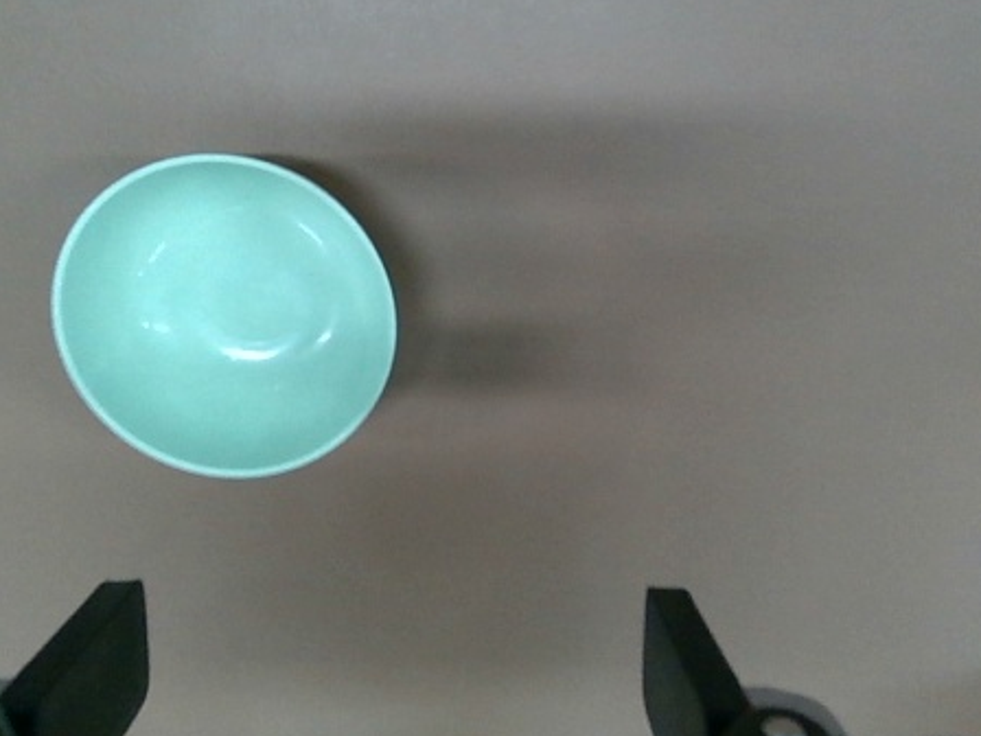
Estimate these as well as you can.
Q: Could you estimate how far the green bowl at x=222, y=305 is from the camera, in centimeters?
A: Roughly 38.3 cm from the viewpoint.
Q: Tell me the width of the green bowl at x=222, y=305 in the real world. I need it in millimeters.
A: Just about 138 mm.
